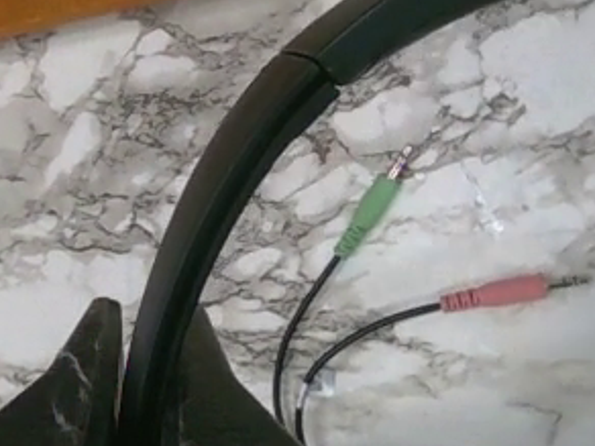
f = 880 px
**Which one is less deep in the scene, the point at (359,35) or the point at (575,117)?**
The point at (359,35)

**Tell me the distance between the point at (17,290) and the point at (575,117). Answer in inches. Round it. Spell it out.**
Ten inches

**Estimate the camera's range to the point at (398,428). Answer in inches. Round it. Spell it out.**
Thirteen inches

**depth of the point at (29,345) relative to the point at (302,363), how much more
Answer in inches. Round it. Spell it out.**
Two inches

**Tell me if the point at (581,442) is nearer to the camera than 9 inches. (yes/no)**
No

